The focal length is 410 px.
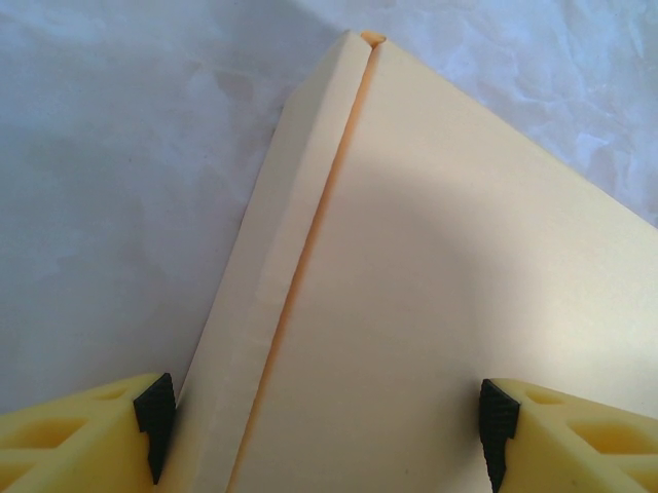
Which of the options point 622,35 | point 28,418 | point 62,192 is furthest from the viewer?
point 622,35

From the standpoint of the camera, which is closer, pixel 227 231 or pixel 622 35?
pixel 227 231

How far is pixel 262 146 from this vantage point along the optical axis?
0.360 ft

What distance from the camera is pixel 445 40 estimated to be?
5.34 inches

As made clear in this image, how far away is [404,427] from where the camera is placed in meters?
0.084

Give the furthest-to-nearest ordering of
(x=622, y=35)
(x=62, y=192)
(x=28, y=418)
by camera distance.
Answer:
(x=622, y=35), (x=62, y=192), (x=28, y=418)

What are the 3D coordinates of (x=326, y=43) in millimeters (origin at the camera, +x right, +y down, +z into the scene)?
(1, -60, 117)

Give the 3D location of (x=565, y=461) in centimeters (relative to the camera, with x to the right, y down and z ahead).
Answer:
(3.7, 3.3, 6.1)

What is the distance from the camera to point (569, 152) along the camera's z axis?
0.535 ft

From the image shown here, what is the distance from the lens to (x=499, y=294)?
0.092m

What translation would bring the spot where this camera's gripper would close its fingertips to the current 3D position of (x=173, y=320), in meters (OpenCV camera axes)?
(-0.038, -0.016, 0.007)

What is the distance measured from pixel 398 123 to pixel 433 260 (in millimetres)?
29

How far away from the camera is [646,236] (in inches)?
4.42

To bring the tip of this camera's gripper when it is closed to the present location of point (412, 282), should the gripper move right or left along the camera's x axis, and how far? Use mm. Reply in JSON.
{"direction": "right", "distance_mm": 18}

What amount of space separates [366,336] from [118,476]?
5.1cm

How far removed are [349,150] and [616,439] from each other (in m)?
0.070

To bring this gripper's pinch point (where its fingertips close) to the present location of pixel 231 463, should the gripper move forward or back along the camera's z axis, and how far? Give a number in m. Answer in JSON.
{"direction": "back", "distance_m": 0.024}

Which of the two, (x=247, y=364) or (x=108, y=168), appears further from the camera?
(x=108, y=168)

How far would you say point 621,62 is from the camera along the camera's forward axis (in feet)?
0.580

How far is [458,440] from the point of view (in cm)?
8.9

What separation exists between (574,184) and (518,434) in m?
0.063

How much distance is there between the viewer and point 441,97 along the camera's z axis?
0.283 ft

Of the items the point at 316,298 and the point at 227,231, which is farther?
the point at 227,231

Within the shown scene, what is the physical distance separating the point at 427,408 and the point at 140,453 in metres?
0.059

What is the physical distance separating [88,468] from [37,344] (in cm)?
4.0

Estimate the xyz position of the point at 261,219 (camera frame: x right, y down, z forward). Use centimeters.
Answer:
(-1.3, -0.7, 8.7)

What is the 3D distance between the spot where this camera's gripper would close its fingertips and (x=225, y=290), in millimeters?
34
